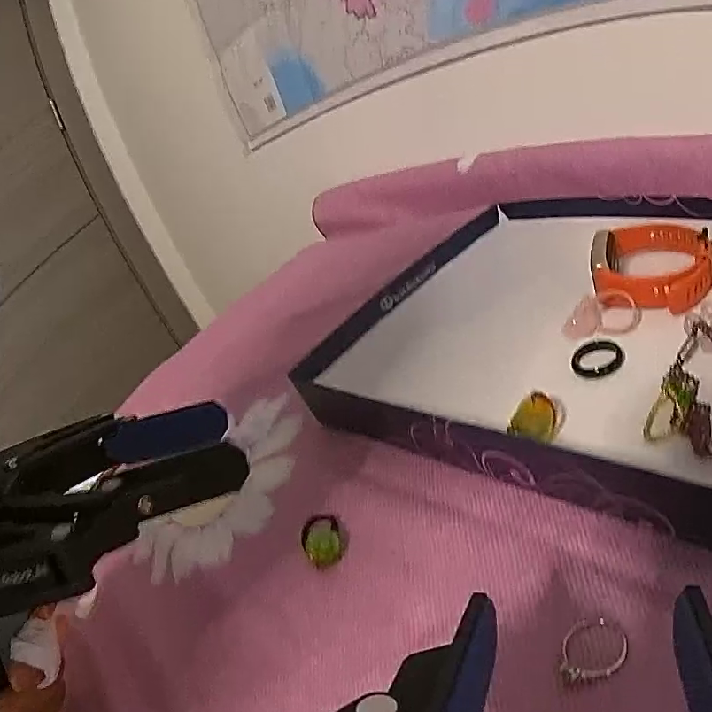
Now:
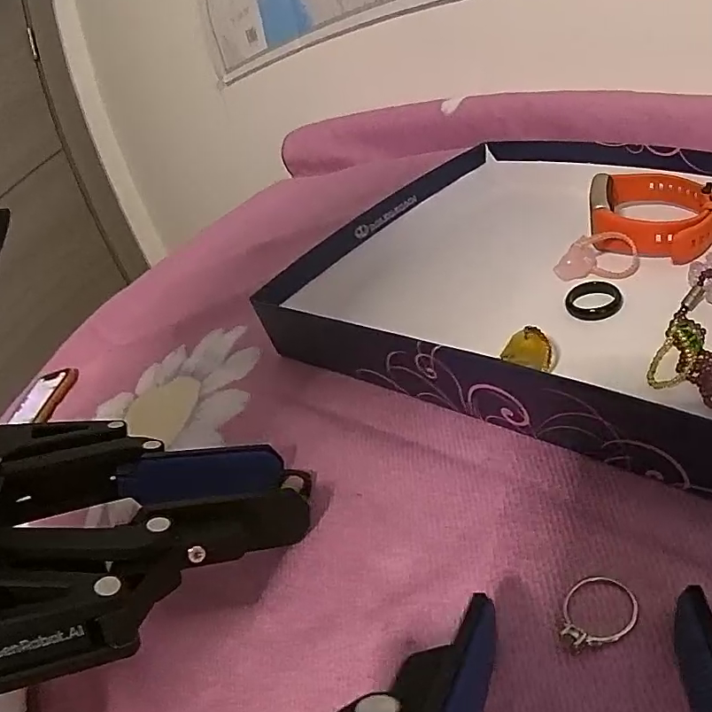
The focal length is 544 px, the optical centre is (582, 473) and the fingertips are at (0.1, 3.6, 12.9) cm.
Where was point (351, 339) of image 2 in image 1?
[378, 412]
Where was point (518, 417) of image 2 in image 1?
[525, 478]
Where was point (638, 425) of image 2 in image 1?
[632, 482]
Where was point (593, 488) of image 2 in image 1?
[591, 539]
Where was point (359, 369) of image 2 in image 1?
[387, 437]
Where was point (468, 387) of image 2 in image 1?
[481, 453]
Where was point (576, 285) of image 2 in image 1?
[581, 345]
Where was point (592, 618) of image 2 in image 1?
[588, 655]
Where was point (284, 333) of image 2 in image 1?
[321, 406]
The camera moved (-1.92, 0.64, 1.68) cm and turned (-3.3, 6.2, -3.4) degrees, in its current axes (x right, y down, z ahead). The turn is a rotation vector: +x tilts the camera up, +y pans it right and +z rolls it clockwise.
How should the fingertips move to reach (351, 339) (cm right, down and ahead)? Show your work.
In image 1: (378, 412)
Lens distortion: too large to triangulate
Estimated depth ≈ 17.7 cm
Right of the camera ≈ -8.2 cm
Down from the camera ≈ -4.8 cm
From the fingertips = (right, down, depth) - fingertips = (-8.2, -4.8, 17.7) - (0.1, 3.6, 12.9) = (-8.3, -8.4, 4.8) cm
Between the fingers? no
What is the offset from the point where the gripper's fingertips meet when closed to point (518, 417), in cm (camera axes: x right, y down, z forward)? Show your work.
In image 1: (525, 478)
Lens distortion: small
Corrected for the turn = (525, 478) rotated by (3.3, -6.2, 3.4) degrees = (465, 441)
Shift in x = 465 - 518 = -53 px
Pixels from centre = 465 - 582 = -117 px
Depth = (focal length × move right - pixels from centre × move ahead) / shift = (544 × (-1.92) - (-117) × 1.68) / (-53) = (-1044.48 - (-196.56)) / (-53) = -847.92 / (-53) = 16.0 cm
Right of the camera = (x - centre x) × depth / focal length = (518 - 582) × 16.0 / 544 = -1.9 cm
Down from the camera = (y - centre y) × depth / focal length = (417 - 473) × 16.0 / 544 = -1.6 cm
From the fingertips = (right, down, depth) - fingertips = (-1.9, -1.6, 16.0) - (0.1, 3.6, 12.9) = (-2.0, -5.2, 3.1) cm
Between the fingers? no
